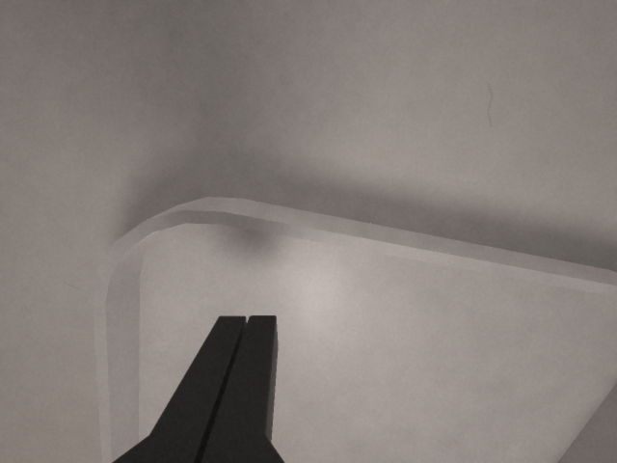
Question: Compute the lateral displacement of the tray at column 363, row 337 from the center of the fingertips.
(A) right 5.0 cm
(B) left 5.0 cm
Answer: (A) right 5.0 cm

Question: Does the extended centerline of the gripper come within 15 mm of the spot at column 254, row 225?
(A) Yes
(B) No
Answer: (B) No

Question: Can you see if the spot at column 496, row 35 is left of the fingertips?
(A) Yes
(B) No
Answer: (B) No

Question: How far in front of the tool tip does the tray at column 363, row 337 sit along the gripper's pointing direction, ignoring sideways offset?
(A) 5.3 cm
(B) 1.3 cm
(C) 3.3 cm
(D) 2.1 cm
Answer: (C) 3.3 cm

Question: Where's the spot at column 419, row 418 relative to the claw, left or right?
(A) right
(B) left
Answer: (A) right

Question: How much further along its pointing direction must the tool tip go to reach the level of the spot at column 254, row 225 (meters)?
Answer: 0.011 m

